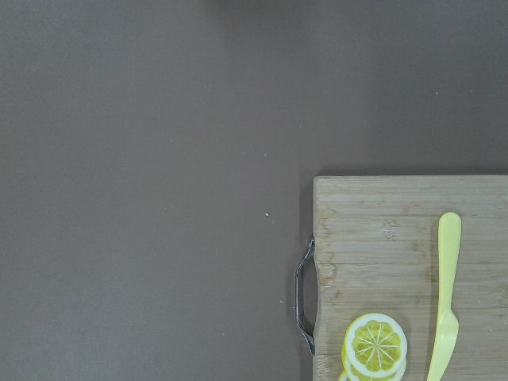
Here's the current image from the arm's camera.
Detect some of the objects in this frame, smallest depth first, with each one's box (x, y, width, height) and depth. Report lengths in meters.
yellow lemon slice: [342, 314, 65, 65]; 0.341 m
yellow plastic knife: [427, 212, 34, 169]; 0.351 m
wooden cutting board: [314, 175, 194, 206]; 0.355 m

